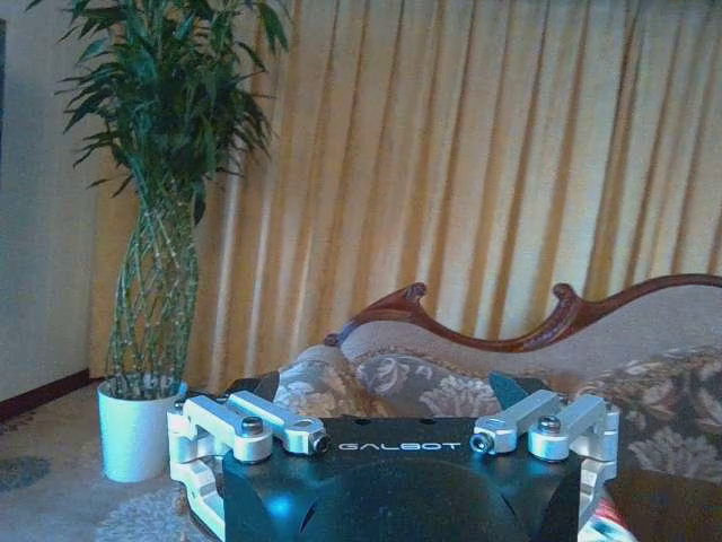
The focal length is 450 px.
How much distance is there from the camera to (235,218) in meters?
2.383

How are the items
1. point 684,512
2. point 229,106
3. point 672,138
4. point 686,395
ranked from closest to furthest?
point 684,512 < point 686,395 < point 229,106 < point 672,138

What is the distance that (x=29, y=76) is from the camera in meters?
1.954

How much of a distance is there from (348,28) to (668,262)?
1.986 metres

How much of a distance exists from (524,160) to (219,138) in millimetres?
1438

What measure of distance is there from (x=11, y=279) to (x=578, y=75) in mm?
2814

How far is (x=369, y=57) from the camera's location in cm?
224.7

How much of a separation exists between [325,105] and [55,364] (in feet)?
6.389

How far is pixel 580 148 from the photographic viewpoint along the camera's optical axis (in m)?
2.157

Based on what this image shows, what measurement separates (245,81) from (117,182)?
88.6cm

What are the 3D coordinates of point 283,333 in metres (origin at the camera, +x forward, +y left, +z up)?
(2.437, 0.434, -0.313)

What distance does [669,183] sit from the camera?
2.163m

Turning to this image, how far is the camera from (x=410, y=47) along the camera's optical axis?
2221 mm

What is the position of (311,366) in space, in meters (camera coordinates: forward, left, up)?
(1.494, 0.172, -0.302)

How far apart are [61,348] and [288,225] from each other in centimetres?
136.6

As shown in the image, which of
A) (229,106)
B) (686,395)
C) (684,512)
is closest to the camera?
(684,512)

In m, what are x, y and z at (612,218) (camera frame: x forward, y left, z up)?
(2.193, -1.233, 0.287)

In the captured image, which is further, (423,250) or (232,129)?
(423,250)

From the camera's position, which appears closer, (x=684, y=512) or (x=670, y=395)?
(x=684, y=512)

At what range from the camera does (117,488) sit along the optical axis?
1673mm

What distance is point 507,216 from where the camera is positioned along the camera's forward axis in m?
2.228

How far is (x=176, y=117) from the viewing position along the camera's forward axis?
1614 millimetres
